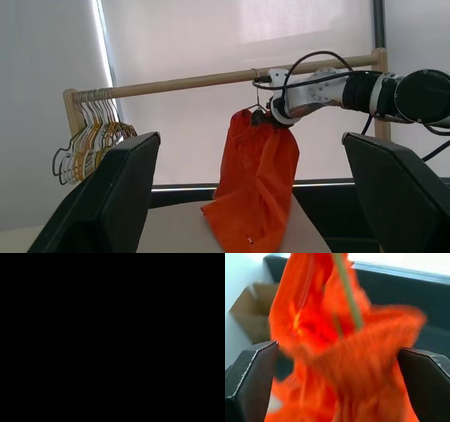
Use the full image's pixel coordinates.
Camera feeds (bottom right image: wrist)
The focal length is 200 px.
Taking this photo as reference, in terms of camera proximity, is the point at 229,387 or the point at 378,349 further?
the point at 378,349

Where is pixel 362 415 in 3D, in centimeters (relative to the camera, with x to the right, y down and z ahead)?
(1.3, 4.0, 10.2)

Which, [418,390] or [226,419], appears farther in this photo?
[418,390]

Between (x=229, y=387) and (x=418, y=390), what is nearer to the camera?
(x=229, y=387)

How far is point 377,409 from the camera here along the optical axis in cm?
10.0

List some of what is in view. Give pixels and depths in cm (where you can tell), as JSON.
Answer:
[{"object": "shorts", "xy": [329, 352], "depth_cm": 9.5}, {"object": "thin grey-green wire hanger", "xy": [345, 287]}]

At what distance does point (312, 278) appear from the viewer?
0.131 meters

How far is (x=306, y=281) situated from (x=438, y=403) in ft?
0.332

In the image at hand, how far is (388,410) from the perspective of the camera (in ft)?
0.322

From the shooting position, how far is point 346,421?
10.6 centimetres

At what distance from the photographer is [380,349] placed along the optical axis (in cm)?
9.7

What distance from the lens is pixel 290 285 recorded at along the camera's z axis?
130 millimetres

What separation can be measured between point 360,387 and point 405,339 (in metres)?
0.033

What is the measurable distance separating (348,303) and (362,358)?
0.034 meters

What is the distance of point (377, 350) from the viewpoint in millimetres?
97

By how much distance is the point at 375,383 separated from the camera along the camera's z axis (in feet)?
0.332

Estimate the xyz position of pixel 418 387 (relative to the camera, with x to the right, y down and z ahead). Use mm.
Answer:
(35, 22, 88)

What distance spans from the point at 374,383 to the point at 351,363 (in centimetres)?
1.7
